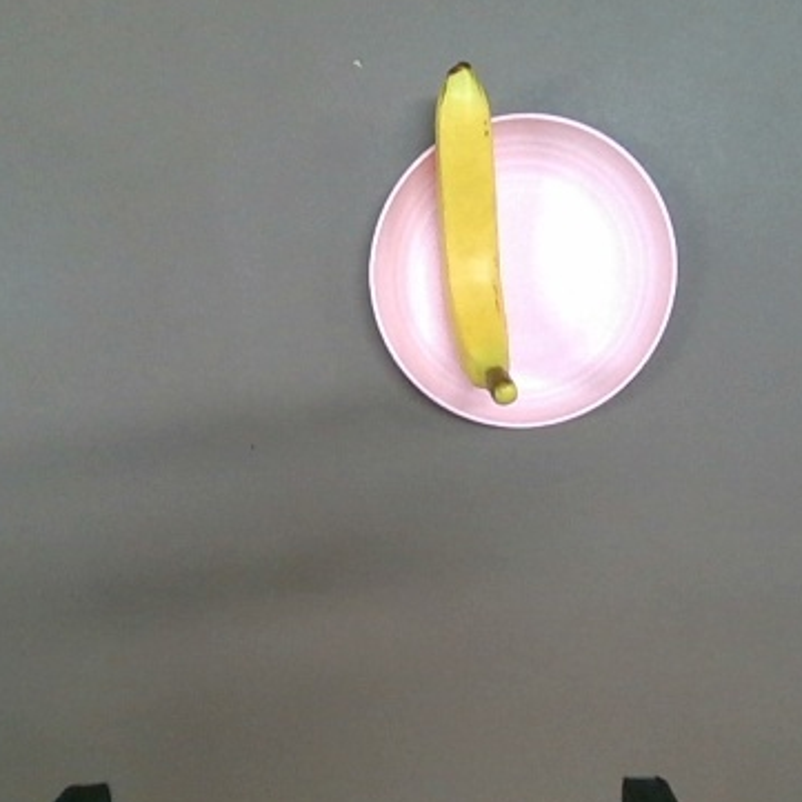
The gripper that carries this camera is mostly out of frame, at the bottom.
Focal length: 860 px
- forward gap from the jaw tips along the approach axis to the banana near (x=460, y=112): 354 mm.
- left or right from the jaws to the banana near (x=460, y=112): Right.
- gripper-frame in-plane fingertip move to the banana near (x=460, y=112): 35 mm right, then 231 mm up.
